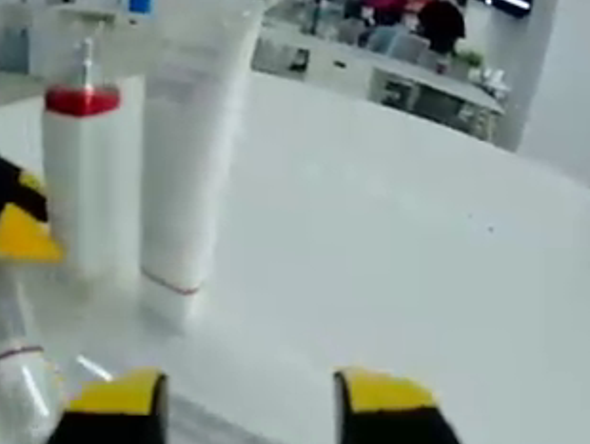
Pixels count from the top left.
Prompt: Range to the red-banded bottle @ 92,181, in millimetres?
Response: It's about 191 mm away.

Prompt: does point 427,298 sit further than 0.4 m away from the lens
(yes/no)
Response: no

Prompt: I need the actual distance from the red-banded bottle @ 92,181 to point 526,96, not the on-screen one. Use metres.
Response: Close to 2.632 m.

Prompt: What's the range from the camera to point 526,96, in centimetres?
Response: Close to 214.3 cm.

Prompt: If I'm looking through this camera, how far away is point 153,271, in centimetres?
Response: Roughly 21.3 cm.

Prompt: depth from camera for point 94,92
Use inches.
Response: Estimated at 6.7 in.

